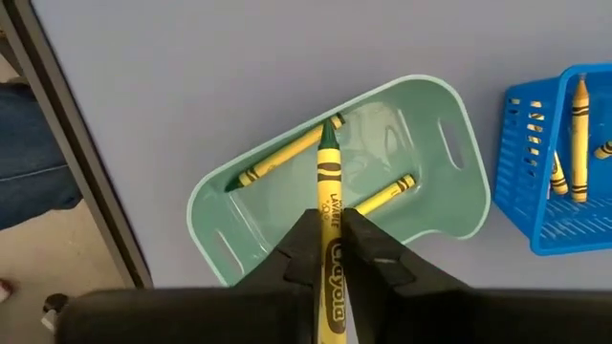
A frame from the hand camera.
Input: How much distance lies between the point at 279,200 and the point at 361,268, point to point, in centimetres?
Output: About 14.9 centimetres
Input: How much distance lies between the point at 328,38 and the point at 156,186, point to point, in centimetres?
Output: About 15.4 centimetres
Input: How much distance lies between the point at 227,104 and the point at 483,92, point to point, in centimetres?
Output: About 17.7 centimetres
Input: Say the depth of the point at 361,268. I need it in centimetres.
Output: About 7.7 centimetres
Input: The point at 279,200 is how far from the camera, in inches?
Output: About 8.8 inches
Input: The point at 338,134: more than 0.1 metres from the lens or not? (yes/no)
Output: Yes
